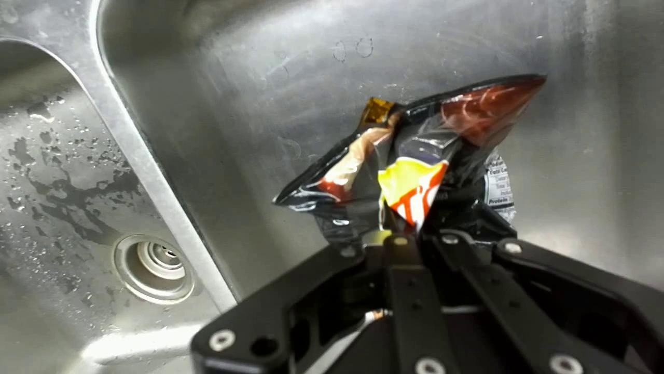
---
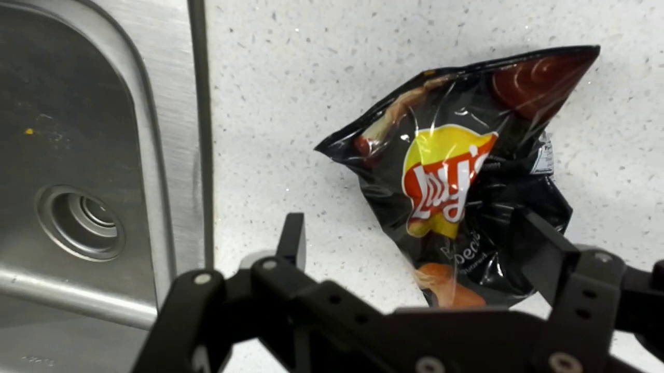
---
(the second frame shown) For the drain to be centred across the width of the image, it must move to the right.
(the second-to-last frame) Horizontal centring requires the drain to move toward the right.
